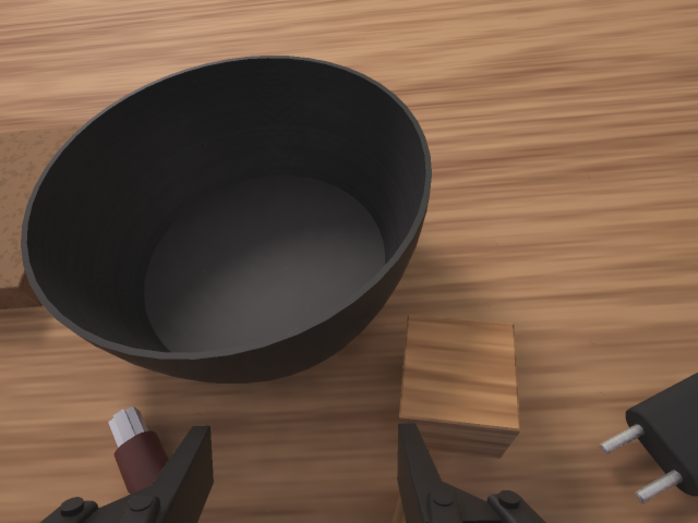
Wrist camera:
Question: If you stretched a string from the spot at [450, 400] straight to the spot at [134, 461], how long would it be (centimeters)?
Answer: 12.9 cm.

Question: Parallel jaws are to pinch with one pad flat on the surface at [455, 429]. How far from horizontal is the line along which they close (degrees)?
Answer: 0 deg.

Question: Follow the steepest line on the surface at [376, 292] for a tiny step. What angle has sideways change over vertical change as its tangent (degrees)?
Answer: 6 deg.

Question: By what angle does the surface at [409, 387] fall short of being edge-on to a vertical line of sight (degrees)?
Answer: 89 deg.

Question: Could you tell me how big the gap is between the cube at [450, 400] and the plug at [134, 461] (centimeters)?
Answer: 9.4 cm.

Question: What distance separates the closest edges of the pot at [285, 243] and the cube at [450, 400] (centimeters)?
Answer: 1.0 cm.

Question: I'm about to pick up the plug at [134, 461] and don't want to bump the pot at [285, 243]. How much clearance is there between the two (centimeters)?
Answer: 2.1 cm.

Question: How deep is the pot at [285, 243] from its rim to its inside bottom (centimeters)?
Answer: 6.8 cm.

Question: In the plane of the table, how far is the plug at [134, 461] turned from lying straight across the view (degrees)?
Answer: 55 deg.

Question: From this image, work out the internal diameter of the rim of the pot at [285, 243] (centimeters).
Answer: 16.6 cm.

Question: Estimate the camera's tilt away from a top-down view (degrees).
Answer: 35 deg.

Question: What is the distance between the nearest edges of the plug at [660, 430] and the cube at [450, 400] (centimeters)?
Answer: 3.7 cm.

